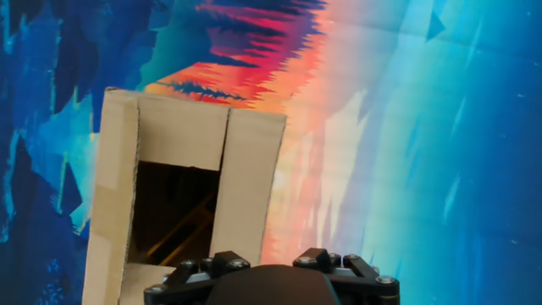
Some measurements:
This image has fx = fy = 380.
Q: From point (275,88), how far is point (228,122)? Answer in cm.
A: 15.1 cm.
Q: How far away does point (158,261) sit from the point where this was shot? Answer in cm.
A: 46.5 cm.
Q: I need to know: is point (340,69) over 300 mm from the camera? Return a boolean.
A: True
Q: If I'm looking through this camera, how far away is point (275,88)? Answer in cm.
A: 46.8 cm.
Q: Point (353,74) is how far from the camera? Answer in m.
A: 0.464 m.
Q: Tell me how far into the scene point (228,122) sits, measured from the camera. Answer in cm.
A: 33.3 cm.
